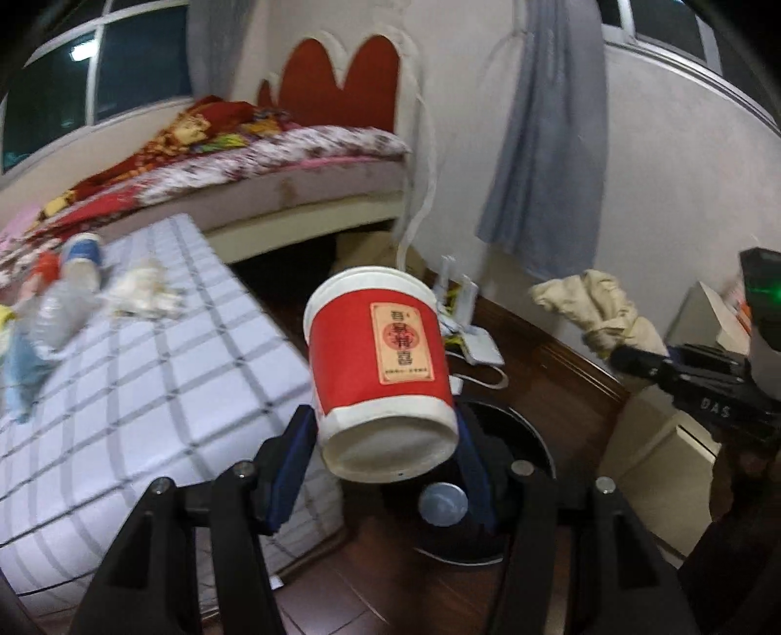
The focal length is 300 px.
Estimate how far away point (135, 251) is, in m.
0.320
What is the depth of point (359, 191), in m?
0.817
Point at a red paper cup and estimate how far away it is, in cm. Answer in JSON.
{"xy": [383, 400], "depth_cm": 9.1}
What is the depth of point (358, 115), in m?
0.900
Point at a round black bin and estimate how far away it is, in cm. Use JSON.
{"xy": [464, 543], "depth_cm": 41.2}
